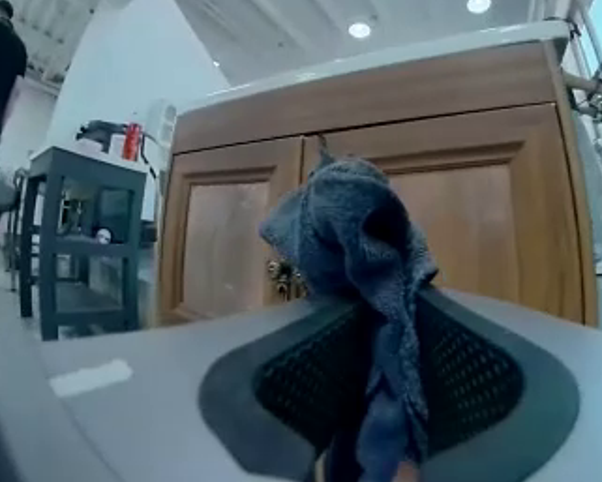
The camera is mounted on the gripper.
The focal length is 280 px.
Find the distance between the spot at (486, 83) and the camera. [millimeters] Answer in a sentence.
The estimated depth of the spot at (486, 83) from the camera is 202 mm.
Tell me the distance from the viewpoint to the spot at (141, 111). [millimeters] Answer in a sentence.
The spot at (141, 111) sits 3607 mm from the camera.
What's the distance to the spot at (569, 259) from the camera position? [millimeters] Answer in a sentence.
The spot at (569, 259) appears at a camera distance of 176 mm.
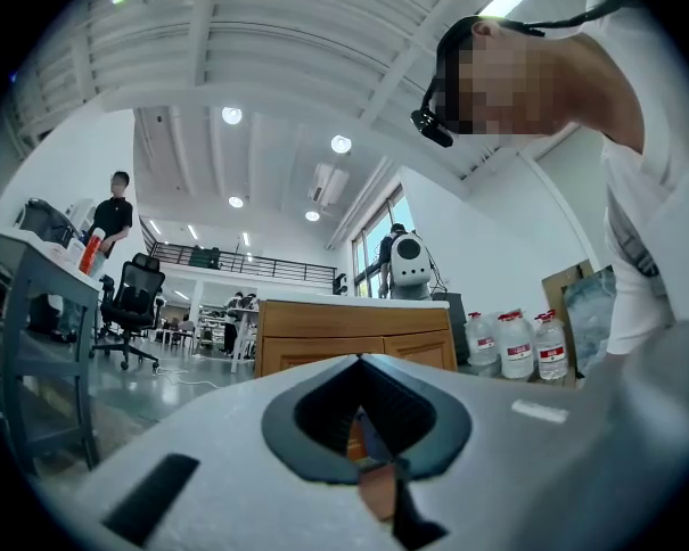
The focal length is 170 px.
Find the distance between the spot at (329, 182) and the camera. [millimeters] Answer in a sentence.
The estimated depth of the spot at (329, 182) from the camera is 5220 mm.
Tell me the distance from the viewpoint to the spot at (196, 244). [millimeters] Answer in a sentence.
The spot at (196, 244) sits 5873 mm from the camera.
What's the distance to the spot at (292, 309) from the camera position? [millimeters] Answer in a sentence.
The spot at (292, 309) appears at a camera distance of 345 mm.
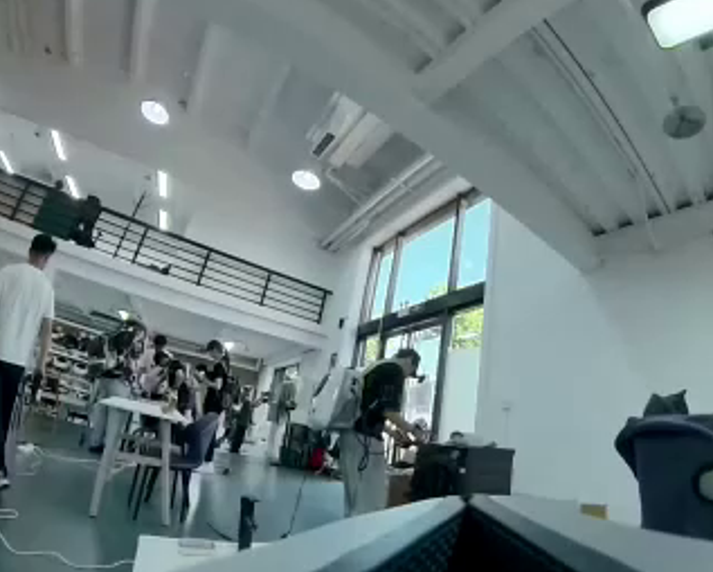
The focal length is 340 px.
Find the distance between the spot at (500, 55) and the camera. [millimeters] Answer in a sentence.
The estimated depth of the spot at (500, 55) from the camera is 1428 mm.
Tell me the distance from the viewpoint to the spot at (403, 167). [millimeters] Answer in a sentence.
The spot at (403, 167) sits 6045 mm from the camera.
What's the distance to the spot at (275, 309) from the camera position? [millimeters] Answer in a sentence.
The spot at (275, 309) appears at a camera distance of 7125 mm.
